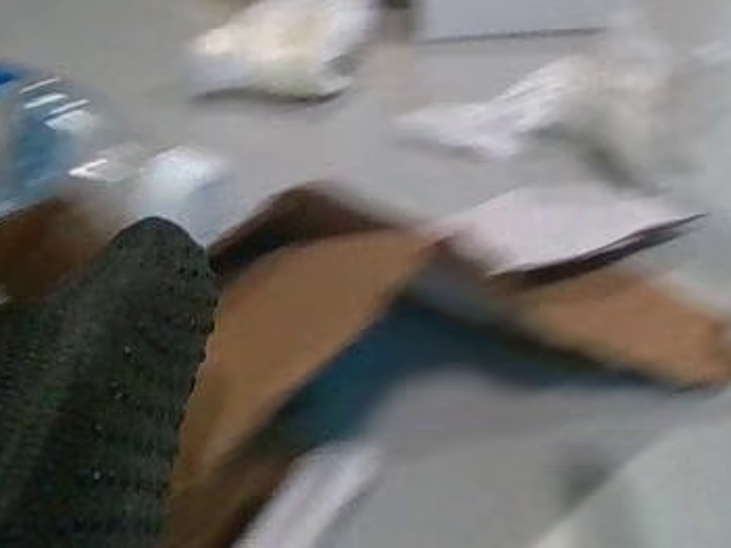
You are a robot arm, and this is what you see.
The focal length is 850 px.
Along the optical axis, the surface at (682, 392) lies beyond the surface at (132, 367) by 13 cm.
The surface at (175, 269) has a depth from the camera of 9 cm.
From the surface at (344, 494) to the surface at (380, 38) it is 27 cm.
